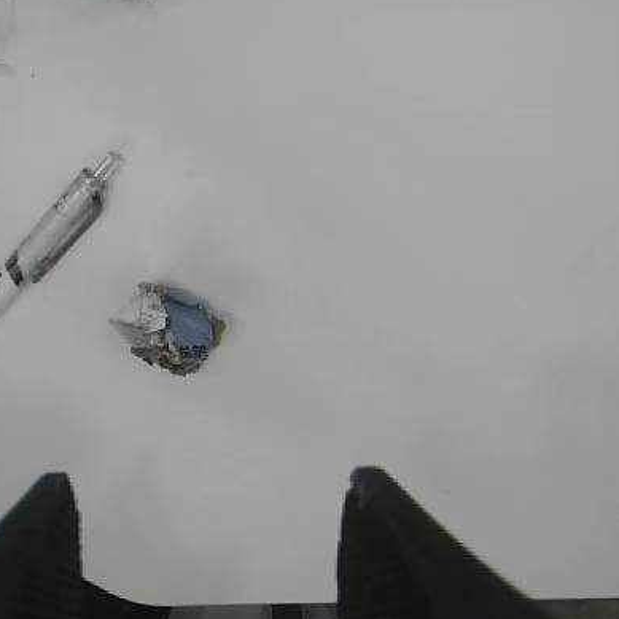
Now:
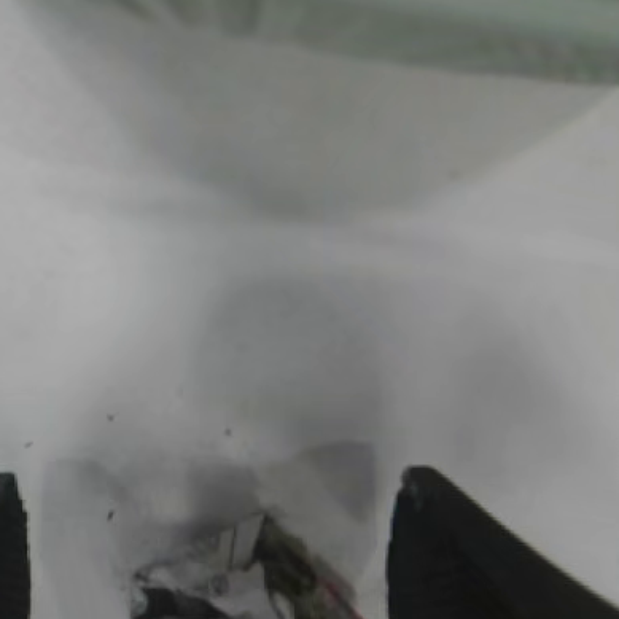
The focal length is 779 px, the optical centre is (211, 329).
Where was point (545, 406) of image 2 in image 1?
out of view
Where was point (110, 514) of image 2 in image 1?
out of view
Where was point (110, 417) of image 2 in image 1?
out of view
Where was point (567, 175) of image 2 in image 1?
out of view
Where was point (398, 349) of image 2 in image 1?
out of view
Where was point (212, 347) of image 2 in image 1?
out of view
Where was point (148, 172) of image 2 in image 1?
out of view
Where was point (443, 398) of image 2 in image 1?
out of view
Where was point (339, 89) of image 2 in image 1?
out of view
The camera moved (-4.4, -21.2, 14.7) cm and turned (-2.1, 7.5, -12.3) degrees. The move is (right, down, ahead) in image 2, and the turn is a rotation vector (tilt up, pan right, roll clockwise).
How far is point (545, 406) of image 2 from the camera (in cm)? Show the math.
Same point in image 1: out of view, so can't triangulate
Depth by eye ~ 12.6 cm
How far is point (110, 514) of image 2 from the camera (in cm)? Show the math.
Same point in image 1: out of view, so can't triangulate
Depth by eye ~ 13.0 cm
